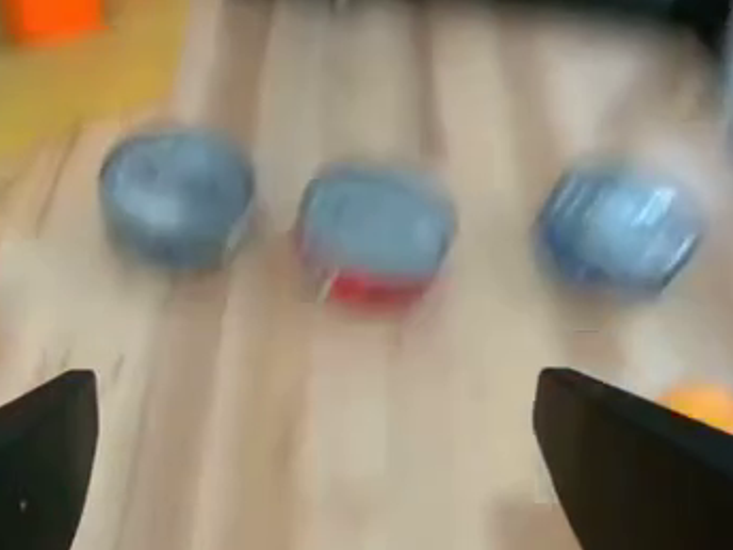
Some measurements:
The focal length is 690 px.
distance from camera to the spot at (476, 331):
0.395 metres.
the spot at (727, 406) compared to the spot at (640, 327), nearer:
The spot at (727, 406).
dist the spot at (591, 141) to the spot at (482, 227):
0.140 metres.
sensor-to-spot at (591, 141) distance:
0.533 metres.
the spot at (209, 527) range from camera:
0.291 metres.
the spot at (482, 227) depth:
0.450 metres.
dist the spot at (190, 120) to the spot at (209, 527):
0.274 metres.
the spot at (190, 120) distance to camera:
0.455 metres.
